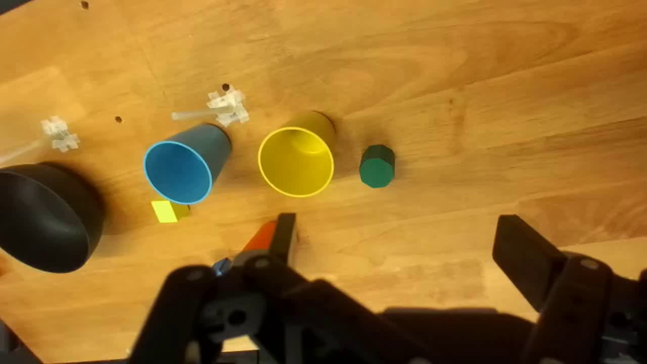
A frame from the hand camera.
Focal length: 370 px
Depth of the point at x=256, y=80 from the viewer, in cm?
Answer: 42.1 cm
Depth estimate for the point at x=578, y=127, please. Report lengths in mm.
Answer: 388 mm
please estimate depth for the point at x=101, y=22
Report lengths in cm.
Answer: 41.8 cm
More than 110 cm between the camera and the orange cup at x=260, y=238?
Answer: Nope
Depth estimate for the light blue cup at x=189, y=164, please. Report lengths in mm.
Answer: 466 mm
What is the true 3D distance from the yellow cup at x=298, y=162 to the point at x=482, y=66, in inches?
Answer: 8.6 in
